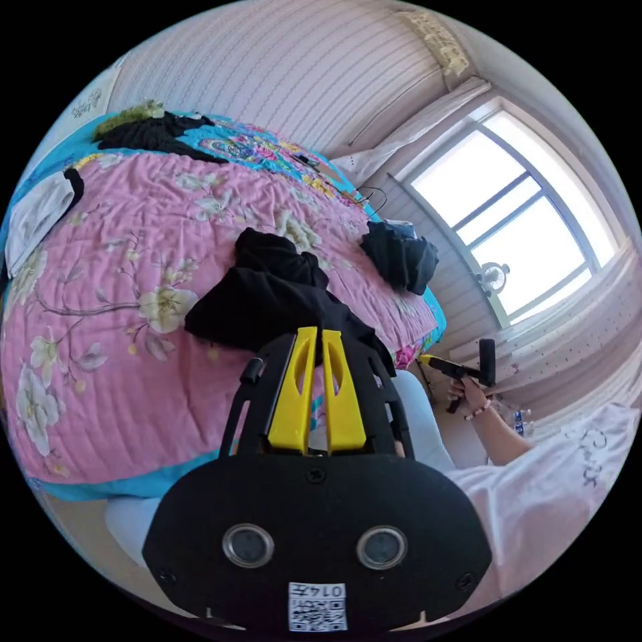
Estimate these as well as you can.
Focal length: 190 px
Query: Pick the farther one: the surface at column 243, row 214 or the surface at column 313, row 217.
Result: The surface at column 313, row 217 is farther.
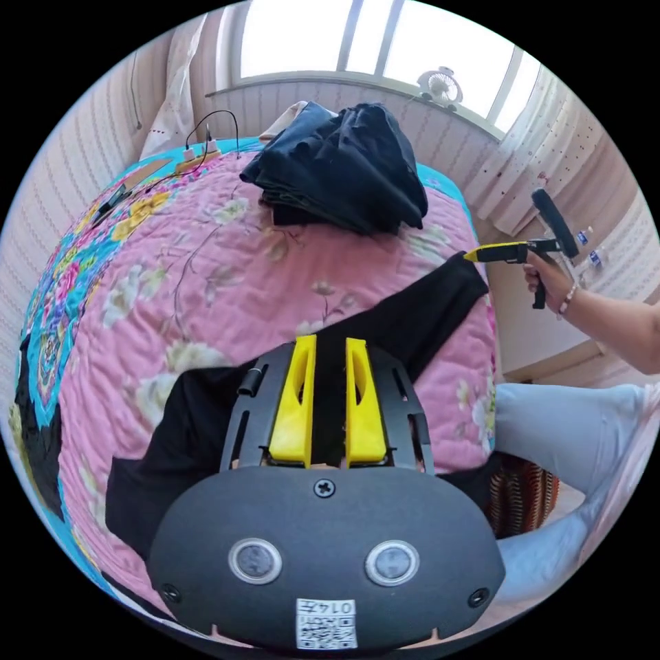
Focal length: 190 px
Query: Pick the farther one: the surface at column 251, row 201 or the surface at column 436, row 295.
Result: The surface at column 251, row 201 is farther.
